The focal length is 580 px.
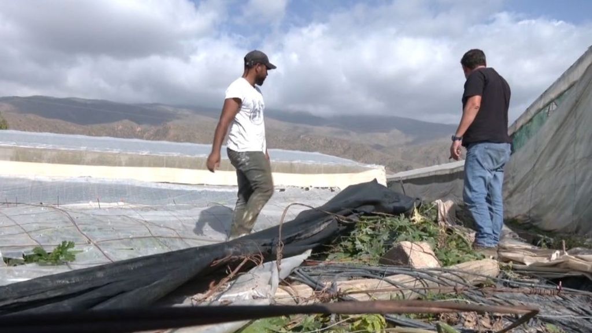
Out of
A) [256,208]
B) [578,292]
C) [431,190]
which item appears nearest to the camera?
[578,292]

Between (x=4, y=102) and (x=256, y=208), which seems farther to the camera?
(x=4, y=102)

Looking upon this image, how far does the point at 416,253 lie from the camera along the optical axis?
10.8 feet

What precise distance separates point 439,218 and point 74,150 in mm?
6548

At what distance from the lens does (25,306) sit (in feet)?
7.18

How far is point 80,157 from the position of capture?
9.27m

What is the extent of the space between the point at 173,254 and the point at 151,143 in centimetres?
1040

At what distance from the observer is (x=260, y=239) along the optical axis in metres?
3.34

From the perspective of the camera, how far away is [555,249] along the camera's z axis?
15.1 ft

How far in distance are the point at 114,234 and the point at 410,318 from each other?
2.02 meters

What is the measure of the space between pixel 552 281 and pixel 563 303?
36 centimetres

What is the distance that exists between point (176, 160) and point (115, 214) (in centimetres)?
563

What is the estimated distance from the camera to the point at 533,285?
126 inches

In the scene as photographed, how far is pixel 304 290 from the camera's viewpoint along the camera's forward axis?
9.28 feet

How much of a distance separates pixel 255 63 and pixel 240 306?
361 cm

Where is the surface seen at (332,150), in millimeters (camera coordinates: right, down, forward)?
(2701, -1210, 43094)

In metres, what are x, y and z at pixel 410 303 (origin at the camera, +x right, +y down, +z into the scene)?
(0.21, 0.25, 1.04)

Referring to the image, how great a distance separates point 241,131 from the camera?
4121 mm

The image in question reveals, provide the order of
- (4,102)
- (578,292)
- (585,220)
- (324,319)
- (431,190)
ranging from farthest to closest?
(4,102) → (431,190) → (585,220) → (578,292) → (324,319)

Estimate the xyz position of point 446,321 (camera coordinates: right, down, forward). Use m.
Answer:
(0.69, 0.71, 2.64)

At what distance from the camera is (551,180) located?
600 cm

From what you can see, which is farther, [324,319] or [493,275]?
[493,275]

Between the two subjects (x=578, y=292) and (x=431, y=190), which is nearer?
(x=578, y=292)
